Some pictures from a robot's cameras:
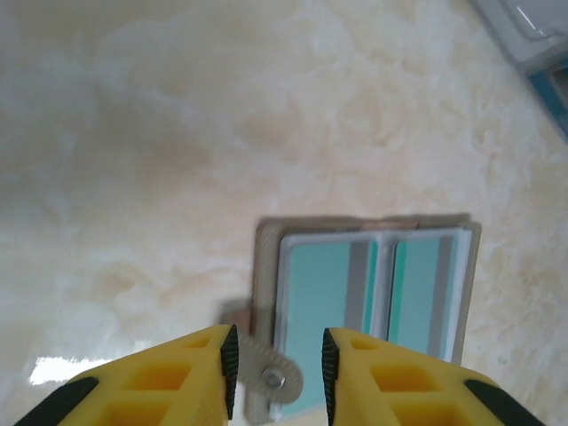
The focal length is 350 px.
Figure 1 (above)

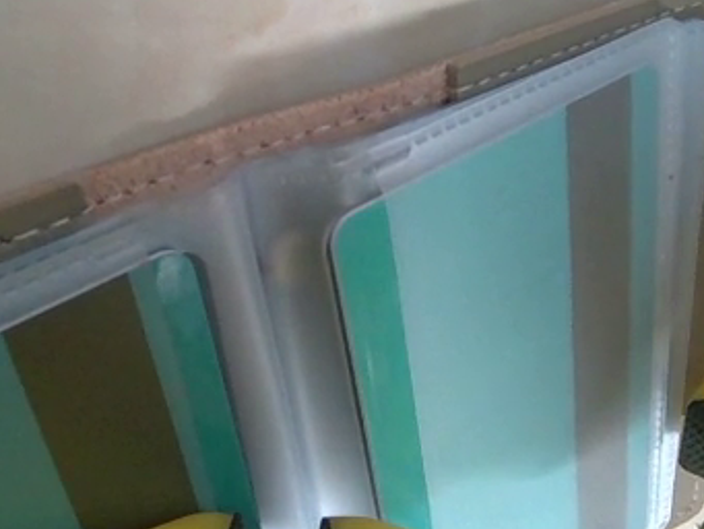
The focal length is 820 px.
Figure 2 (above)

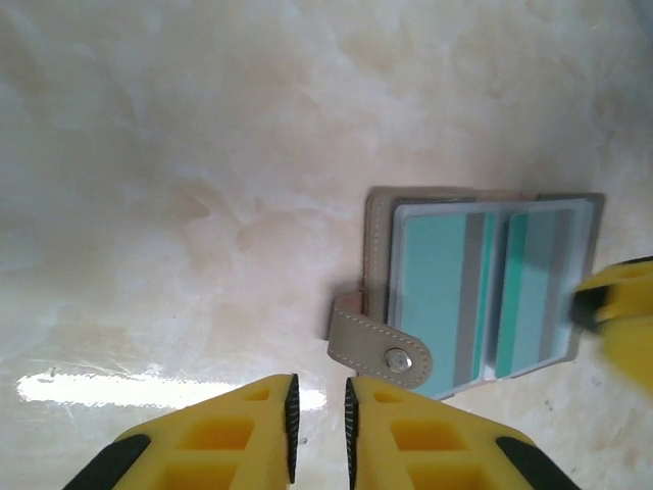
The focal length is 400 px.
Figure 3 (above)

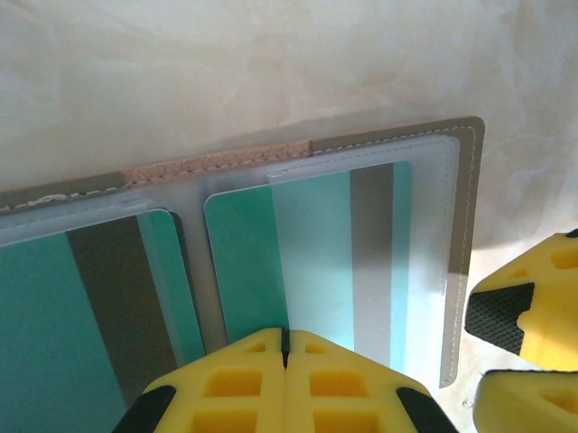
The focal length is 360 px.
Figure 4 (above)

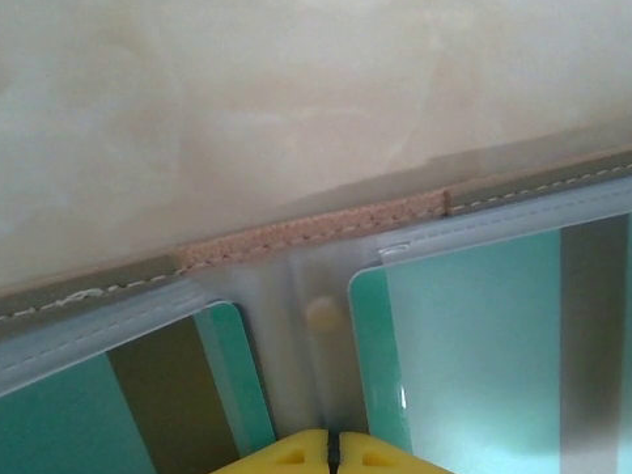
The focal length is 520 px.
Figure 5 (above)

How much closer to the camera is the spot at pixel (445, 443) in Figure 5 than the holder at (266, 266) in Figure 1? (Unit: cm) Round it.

8cm.

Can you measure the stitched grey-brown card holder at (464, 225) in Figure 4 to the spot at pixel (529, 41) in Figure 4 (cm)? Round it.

Roughly 6cm.

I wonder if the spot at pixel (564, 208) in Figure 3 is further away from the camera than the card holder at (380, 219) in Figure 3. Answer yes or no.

Yes.

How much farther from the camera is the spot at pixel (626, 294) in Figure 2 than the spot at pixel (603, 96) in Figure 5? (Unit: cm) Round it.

4cm.

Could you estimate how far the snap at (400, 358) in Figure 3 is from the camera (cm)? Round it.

Roughly 15cm.

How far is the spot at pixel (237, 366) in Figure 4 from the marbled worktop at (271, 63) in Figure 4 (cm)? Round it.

Roughly 7cm.

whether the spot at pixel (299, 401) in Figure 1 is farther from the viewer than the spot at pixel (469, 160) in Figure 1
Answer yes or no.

No.

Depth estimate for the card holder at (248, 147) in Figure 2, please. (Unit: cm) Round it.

Roughly 9cm.

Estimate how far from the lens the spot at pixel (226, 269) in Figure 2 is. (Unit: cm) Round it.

Roughly 8cm.

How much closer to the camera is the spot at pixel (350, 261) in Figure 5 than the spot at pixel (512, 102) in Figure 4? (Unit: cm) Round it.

4cm.

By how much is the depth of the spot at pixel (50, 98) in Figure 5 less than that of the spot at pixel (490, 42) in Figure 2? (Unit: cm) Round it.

3cm.

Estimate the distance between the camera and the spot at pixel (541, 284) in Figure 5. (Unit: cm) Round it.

Roughly 8cm.

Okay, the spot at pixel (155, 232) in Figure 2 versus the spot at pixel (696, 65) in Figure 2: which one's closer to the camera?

The spot at pixel (155, 232) in Figure 2.

